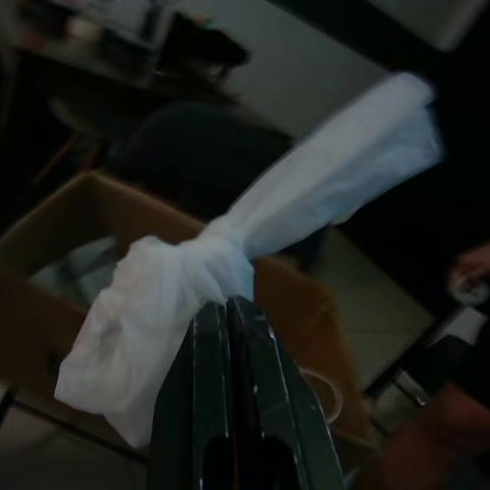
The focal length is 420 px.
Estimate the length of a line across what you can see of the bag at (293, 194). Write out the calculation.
Real size ≈ 13.9 cm
Opposite edges: (73, 407), (417, 75)
Size in the image = √((417 − 73)² + (407 − 75)²) = 478 px
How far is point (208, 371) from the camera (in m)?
0.077
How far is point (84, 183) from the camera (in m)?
0.646
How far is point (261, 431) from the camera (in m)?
0.066
